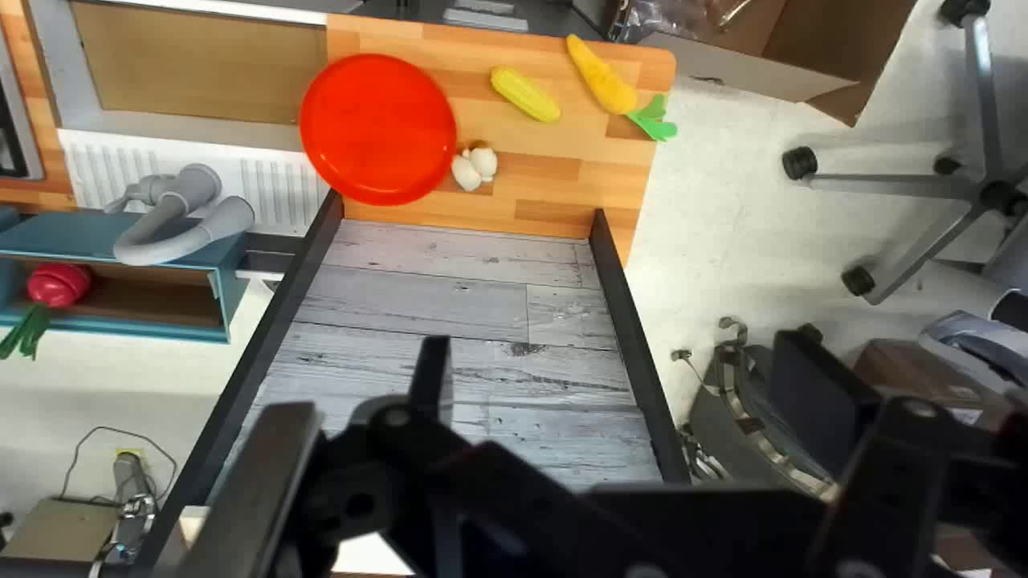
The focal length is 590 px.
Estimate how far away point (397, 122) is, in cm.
70.4
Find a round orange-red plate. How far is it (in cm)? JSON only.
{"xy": [376, 115], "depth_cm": 69.9}
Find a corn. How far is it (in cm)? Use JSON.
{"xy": [511, 85], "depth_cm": 65.8}
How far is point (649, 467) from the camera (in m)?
0.460
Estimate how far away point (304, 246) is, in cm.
60.4
